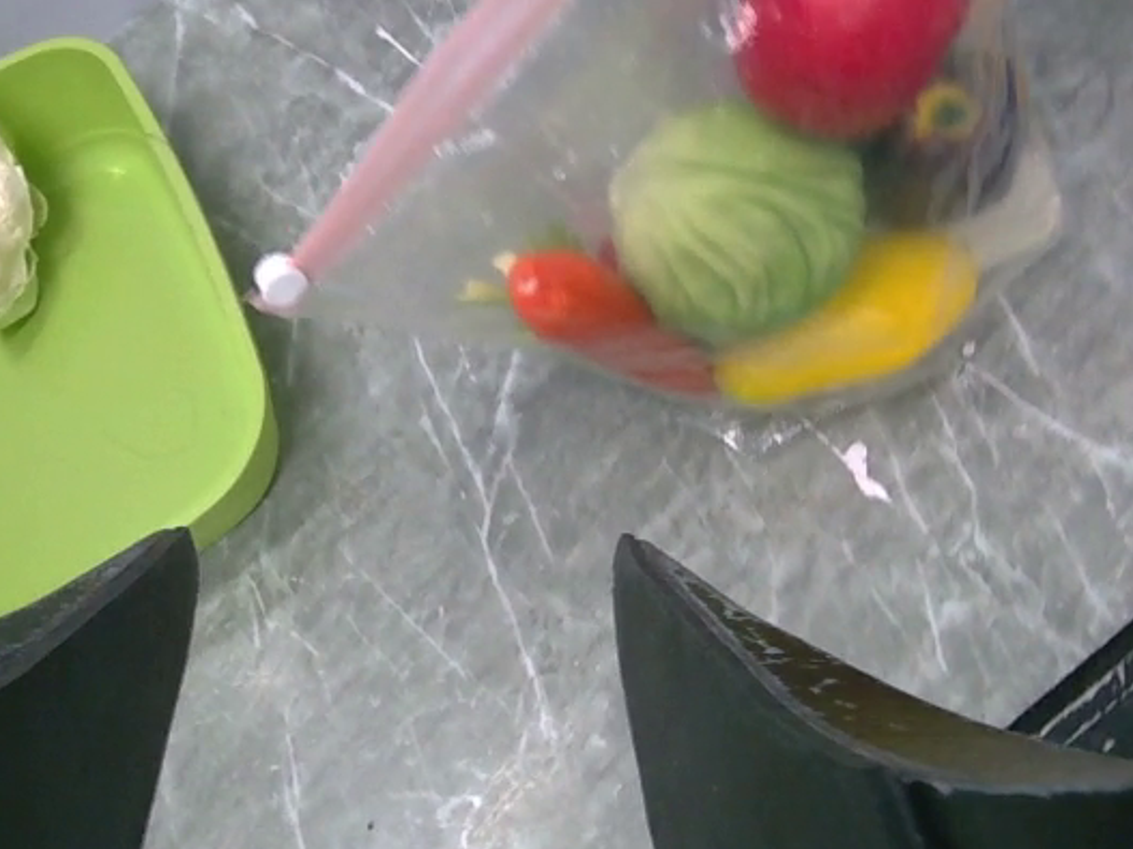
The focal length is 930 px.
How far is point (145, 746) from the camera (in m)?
0.123
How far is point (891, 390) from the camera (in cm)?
46.0
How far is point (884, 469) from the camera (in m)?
0.449
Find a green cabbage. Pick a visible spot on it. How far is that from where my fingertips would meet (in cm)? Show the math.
Where the fingertips would meet: pixel (404, 553), depth ≈ 14.9 cm
Green cabbage: pixel (732, 192), depth ≈ 33.2 cm
Forward = object depth − fingertip depth = 33.2 − 14.9 = 18.3 cm
Right of the fingertips ≈ 11.0 cm
Down from the fingertips ≈ -10.8 cm
Straight-line distance = √(forward² + right² + down²) = √(18.3² + 11.0² + (-10.8)²) = 23.9 cm
